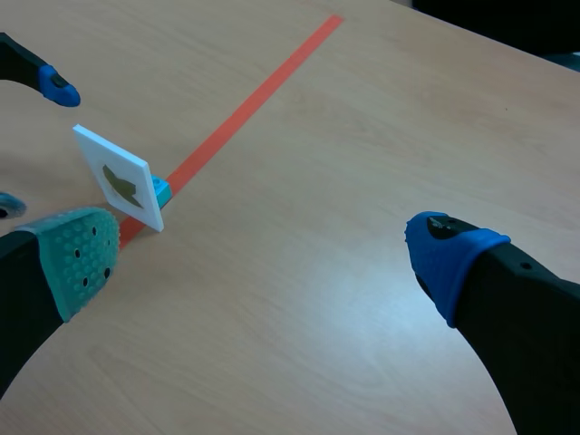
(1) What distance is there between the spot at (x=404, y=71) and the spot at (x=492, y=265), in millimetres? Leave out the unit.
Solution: 471
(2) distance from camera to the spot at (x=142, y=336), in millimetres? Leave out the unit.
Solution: 280
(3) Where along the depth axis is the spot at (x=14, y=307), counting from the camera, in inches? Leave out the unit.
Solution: 3
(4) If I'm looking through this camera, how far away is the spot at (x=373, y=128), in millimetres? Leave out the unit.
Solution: 422
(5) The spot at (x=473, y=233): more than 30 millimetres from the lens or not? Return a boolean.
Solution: True
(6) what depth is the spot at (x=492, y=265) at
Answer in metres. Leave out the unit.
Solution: 0.08
